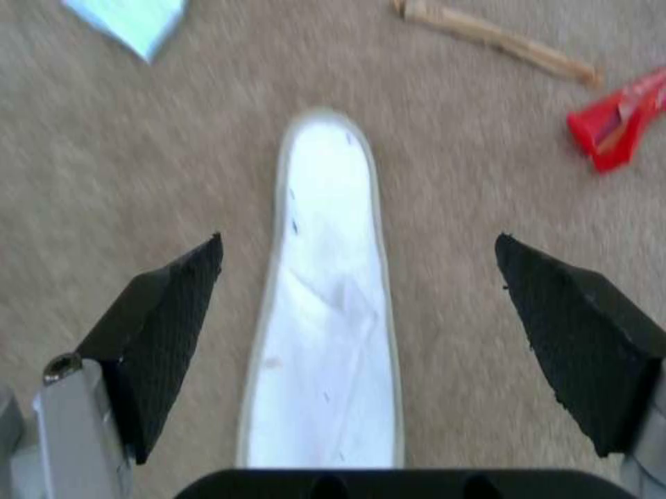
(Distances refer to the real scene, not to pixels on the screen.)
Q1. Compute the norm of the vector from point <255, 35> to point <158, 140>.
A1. roughly 122 mm

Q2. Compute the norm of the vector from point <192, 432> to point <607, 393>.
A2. roughly 217 mm

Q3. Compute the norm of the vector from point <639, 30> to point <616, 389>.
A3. roughly 568 mm

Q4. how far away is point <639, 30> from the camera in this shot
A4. roughly 455 mm

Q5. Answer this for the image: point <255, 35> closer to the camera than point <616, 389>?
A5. no

